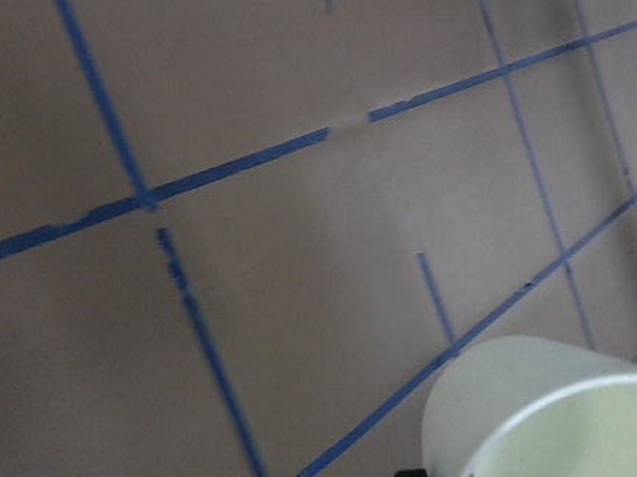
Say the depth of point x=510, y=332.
721 mm
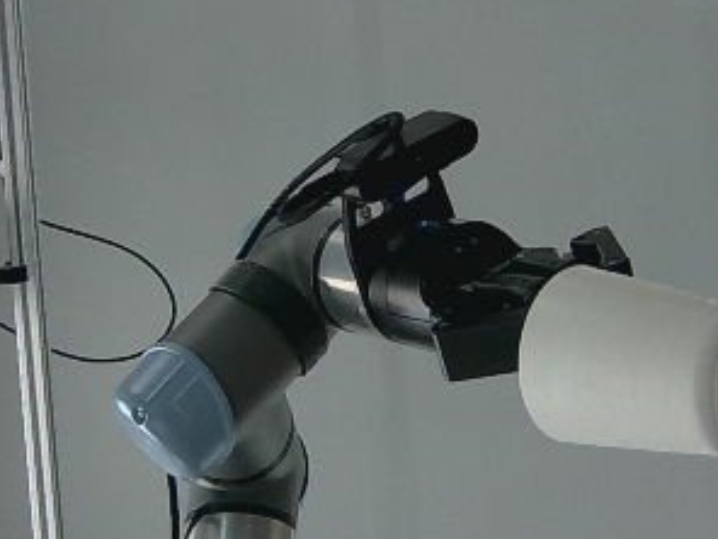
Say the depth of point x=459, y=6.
2135 mm
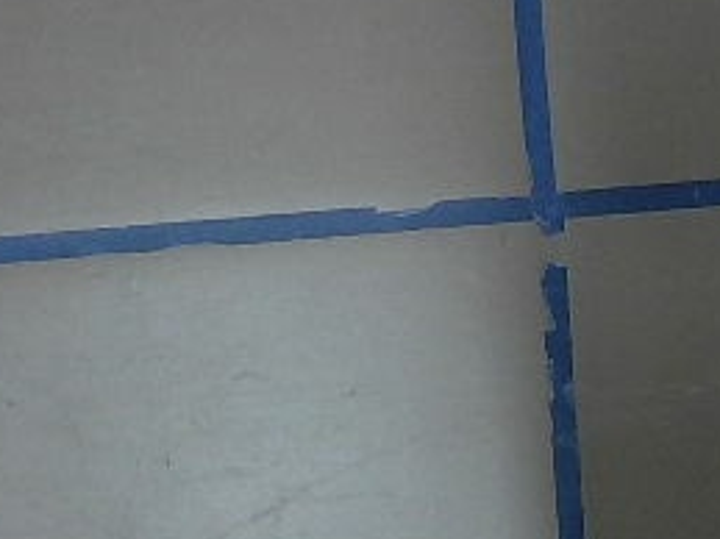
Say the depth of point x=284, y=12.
477 mm
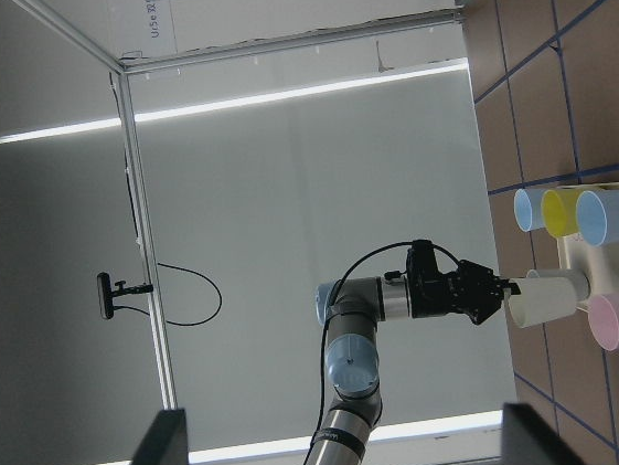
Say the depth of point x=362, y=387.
729 mm
